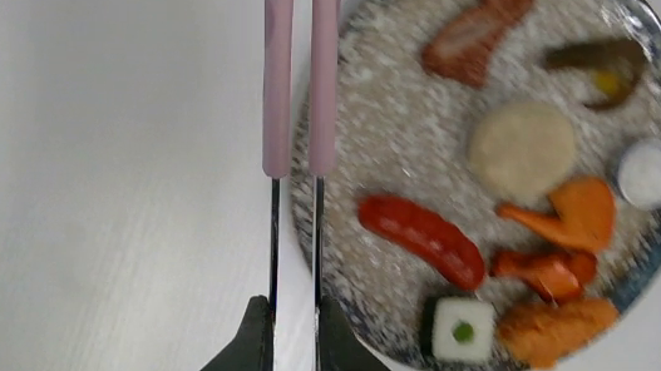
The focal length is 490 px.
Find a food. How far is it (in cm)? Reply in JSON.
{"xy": [523, 147], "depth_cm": 28.3}
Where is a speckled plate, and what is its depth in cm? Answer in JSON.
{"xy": [405, 119], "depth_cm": 30.6}
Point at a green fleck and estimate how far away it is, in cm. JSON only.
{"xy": [464, 332], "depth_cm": 30.6}
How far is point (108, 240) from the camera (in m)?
0.299
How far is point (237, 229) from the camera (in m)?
0.309
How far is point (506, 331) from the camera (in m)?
0.320
